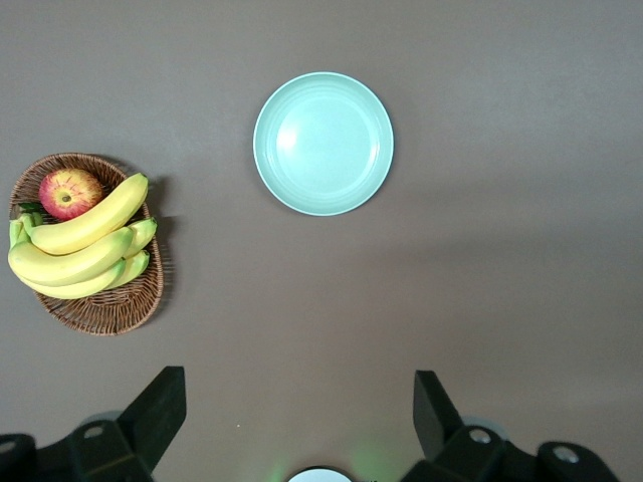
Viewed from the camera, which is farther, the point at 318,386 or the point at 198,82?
the point at 318,386

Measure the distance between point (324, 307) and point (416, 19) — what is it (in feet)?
1.465

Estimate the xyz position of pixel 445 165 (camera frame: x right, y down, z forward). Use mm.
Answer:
(182, -121, 585)

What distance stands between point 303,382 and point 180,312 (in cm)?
23.5

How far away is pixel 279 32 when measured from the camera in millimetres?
543

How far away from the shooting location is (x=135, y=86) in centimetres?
55.5

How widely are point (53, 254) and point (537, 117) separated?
0.712 metres

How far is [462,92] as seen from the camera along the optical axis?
563mm

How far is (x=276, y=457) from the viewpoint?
692 mm

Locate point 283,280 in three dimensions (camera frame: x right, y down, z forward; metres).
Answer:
(-0.065, 0.056, 0.620)

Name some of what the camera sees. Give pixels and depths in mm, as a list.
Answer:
- brown wicker basket (99, 316): 607 mm
- mint-green plate (324, 144): 572 mm

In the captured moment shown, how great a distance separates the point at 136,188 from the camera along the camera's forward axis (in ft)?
1.716

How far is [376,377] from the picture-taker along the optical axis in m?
0.659

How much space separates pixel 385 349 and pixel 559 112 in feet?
1.480

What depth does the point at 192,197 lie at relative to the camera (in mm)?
589

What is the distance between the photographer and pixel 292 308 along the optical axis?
0.630 m

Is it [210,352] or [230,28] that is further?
[210,352]

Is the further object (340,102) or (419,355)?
(419,355)
